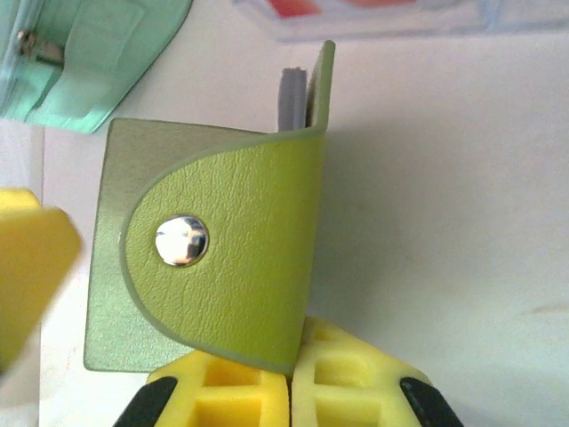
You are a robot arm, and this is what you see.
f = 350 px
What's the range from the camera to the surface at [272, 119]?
Depth: 17.3 centimetres.
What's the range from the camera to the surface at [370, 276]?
Depth: 13.1 centimetres.
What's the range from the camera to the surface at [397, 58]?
Depth: 12.6 centimetres.
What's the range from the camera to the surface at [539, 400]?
Depth: 9.3 centimetres.
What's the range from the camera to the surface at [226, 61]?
Depth: 20.4 centimetres.
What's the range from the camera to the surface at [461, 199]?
Depth: 10.9 centimetres.
